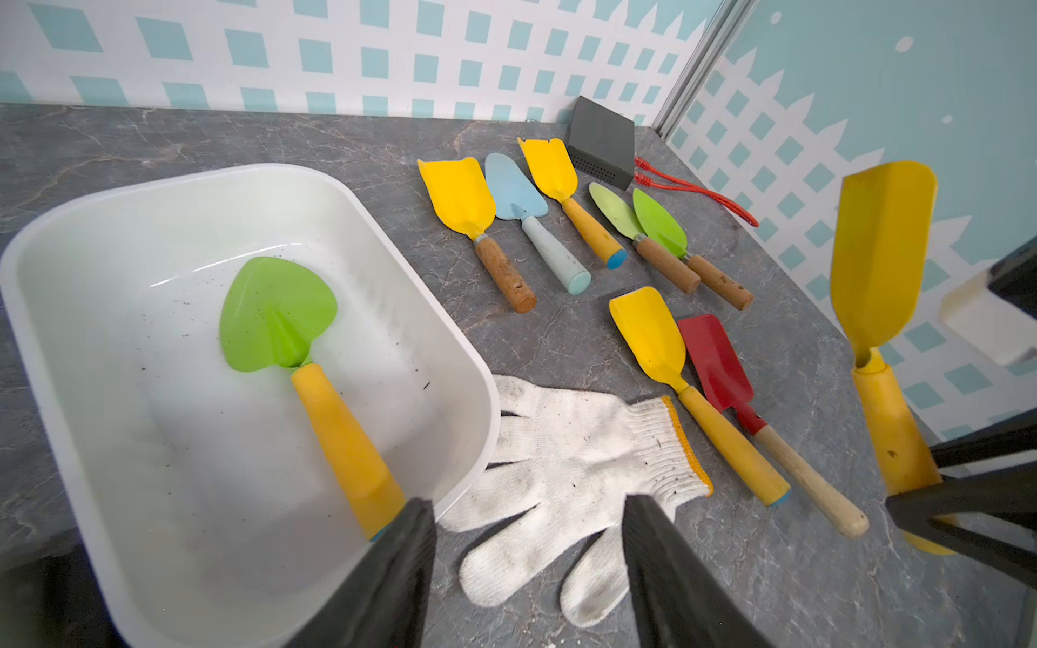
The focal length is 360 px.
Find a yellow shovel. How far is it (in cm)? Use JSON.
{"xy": [887, 198], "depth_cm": 17.1}
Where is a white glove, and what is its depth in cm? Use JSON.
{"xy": [585, 449], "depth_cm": 27.2}
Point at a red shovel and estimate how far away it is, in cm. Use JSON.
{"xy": [718, 368], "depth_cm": 37.2}
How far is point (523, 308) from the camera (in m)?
0.309
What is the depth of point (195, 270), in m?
0.252
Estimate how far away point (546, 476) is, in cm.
25.2
